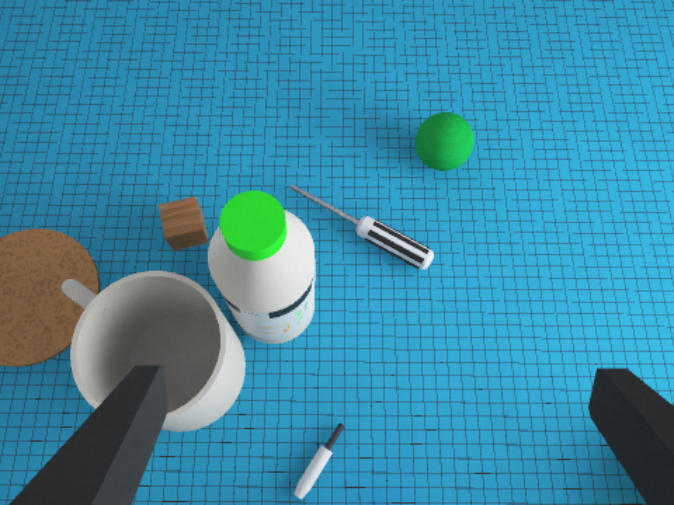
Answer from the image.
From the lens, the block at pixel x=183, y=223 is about 39 centimeters away.
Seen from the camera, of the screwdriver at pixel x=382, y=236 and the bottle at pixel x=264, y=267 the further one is the screwdriver.
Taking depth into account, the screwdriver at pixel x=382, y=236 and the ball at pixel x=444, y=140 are 8 centimeters apart.
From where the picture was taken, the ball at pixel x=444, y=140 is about 40 centimeters away.
